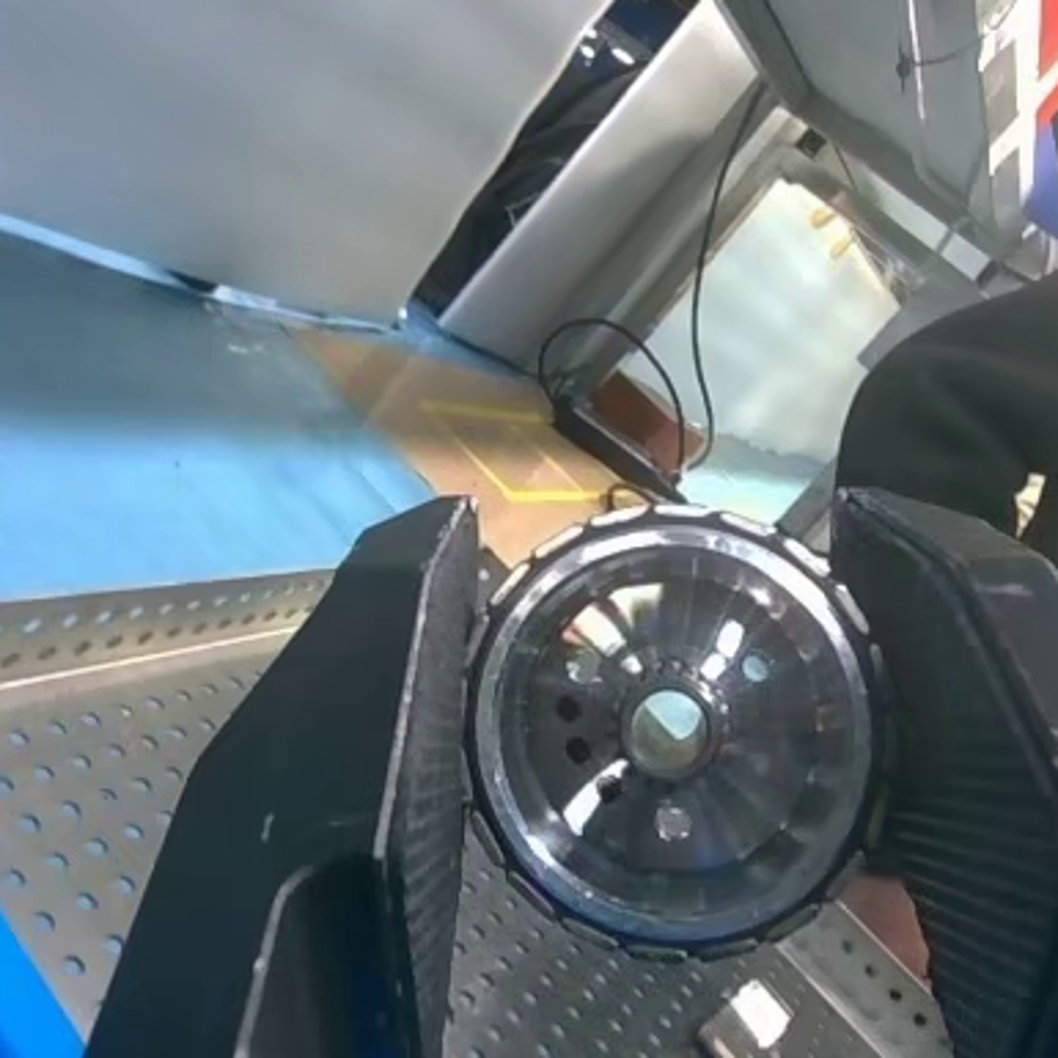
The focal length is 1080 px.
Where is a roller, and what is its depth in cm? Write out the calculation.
Pixel: (671, 732)
Edges: (674, 507), (674, 949)
Size in the image = 949 − 507 = 442 px
True size ≈ 3.3 cm
Distance from the camera = focal length × true size / size in the image = 1080 × 3.3 / 442 = 8.1 cm
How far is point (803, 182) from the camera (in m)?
1.262
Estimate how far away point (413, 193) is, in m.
0.877
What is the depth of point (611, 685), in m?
0.085
